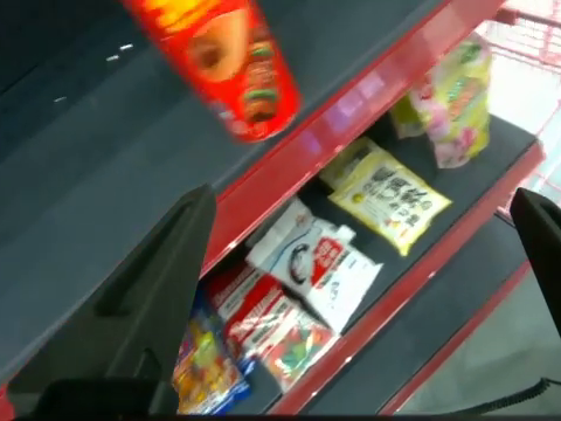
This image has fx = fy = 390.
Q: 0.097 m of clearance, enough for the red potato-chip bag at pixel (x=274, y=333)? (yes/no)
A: No
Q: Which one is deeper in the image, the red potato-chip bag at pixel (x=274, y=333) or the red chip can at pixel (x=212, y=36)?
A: The red potato-chip bag
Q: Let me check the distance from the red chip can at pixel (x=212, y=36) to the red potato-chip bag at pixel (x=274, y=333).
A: 20.3 in
